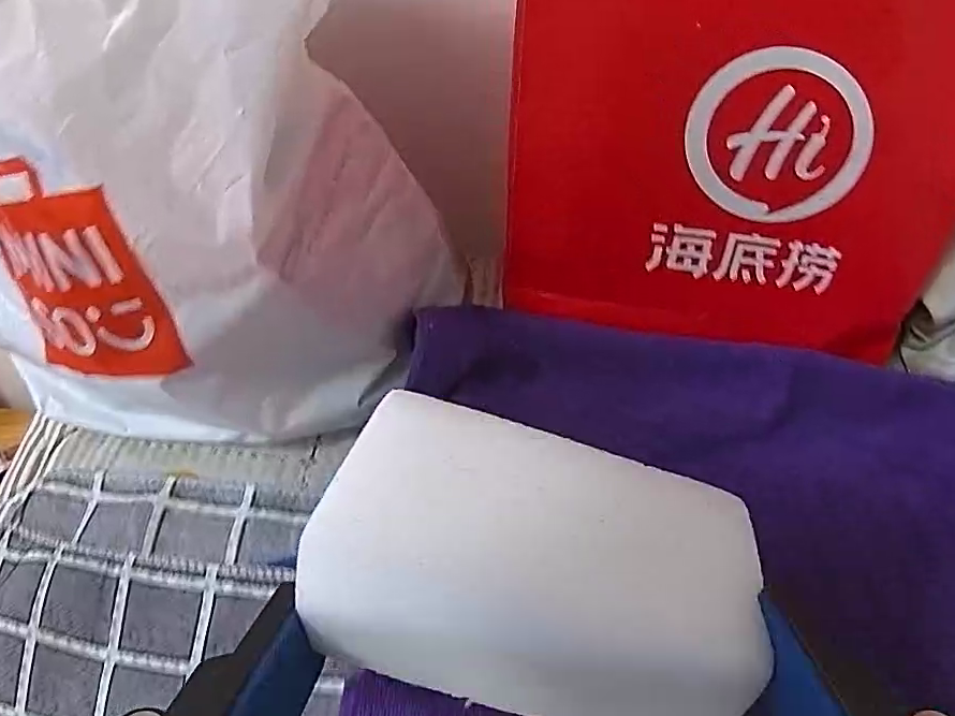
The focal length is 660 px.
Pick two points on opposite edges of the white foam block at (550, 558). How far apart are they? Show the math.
True size ≈ 5.0 cm
Endpoints: (504, 708), (585, 446)
Apparent size = √((585 − 504)² + (708 − 446)²) = 274 px
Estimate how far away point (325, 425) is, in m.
0.298
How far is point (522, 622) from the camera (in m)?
0.098
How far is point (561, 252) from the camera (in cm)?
30.7
